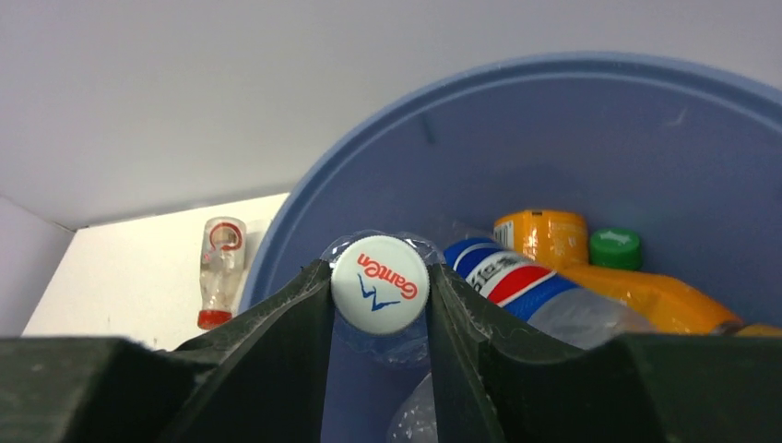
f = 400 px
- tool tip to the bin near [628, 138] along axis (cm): 8.5
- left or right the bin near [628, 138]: right
